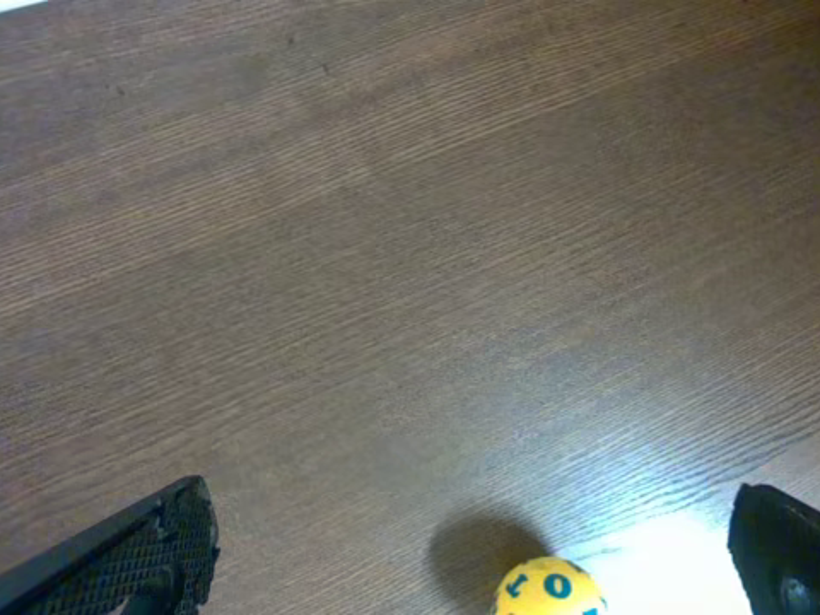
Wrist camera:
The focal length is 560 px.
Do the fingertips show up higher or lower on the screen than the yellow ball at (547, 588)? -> higher
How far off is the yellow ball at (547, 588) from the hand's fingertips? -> 222 mm
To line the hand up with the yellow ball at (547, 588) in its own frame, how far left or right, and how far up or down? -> 34 mm right, 179 mm down
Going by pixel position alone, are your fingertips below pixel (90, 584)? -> no
